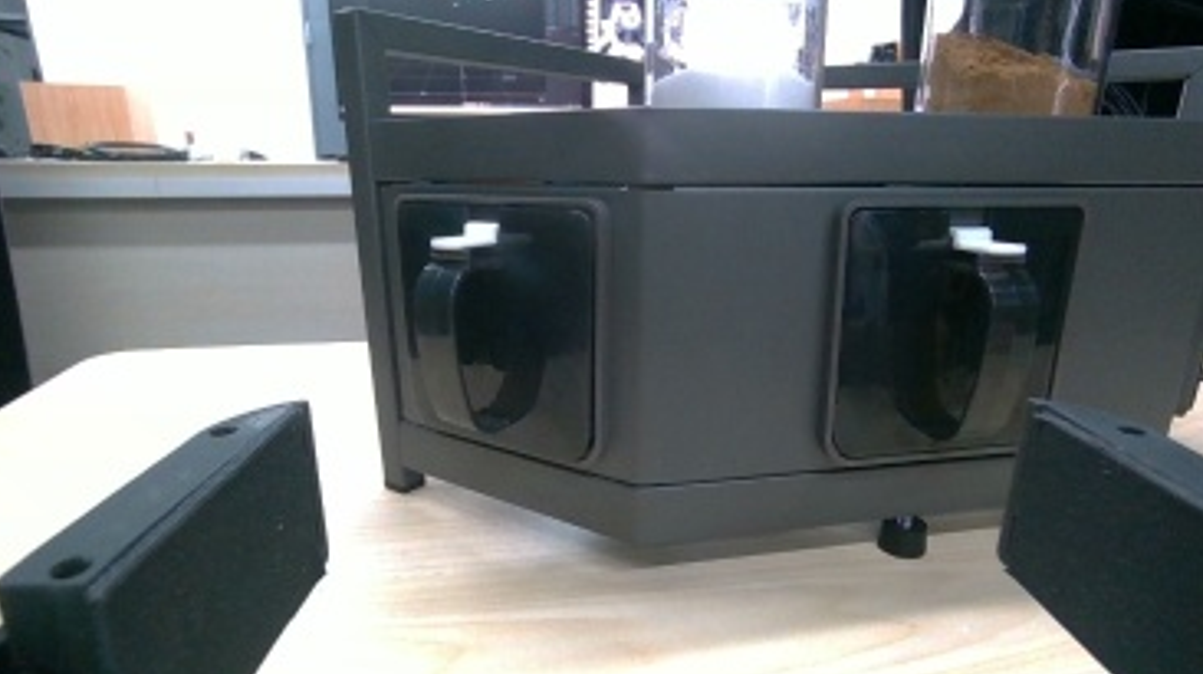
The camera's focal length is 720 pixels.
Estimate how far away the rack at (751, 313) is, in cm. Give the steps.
True span: about 11.0 cm
Opposite edges: (769, 530), (789, 110)
Span in pixels = sqrt((789 - 769)^2 + (530 - 110)^2) = 420 px
Depth = focal length * true span / span in pixels = 720 * 11.0 / 420 = 18.9 cm
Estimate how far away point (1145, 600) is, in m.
0.075
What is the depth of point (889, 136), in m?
0.176
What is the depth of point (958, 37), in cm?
21.9
